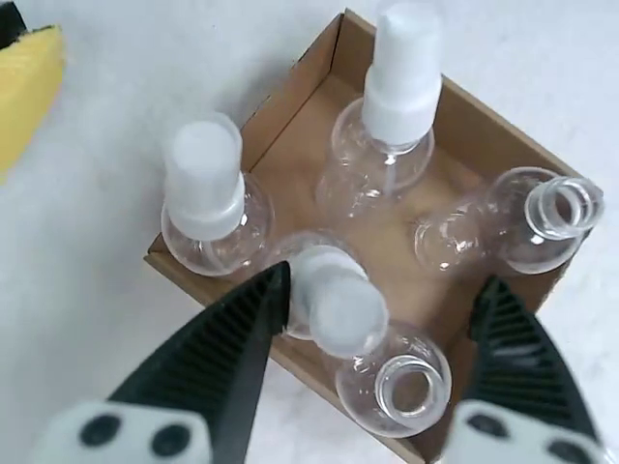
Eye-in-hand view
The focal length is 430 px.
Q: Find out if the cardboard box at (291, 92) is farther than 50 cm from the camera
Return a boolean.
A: false
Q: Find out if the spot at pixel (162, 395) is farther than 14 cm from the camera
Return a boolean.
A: false
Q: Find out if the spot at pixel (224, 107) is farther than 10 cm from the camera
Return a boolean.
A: true
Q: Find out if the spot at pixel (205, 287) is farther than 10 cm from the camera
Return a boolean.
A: true
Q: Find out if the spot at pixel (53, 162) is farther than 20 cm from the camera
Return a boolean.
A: true
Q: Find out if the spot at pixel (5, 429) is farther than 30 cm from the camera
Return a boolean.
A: false
